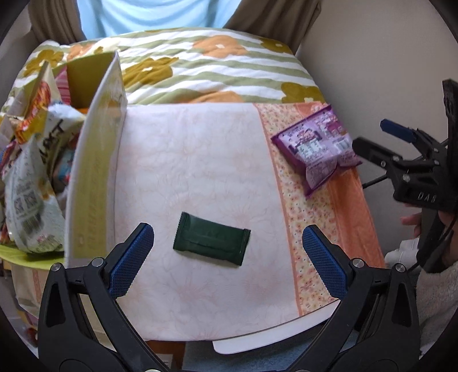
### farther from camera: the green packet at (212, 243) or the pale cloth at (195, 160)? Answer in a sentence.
Seen from the camera, of the green packet at (212, 243) and the pale cloth at (195, 160) the further one is the pale cloth.

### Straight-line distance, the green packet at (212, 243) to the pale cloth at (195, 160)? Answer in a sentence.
The distance from the green packet at (212, 243) to the pale cloth at (195, 160) is 12.8 centimetres.

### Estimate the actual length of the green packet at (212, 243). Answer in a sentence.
The object referred to as the green packet at (212, 243) is roughly 9.7 centimetres long.

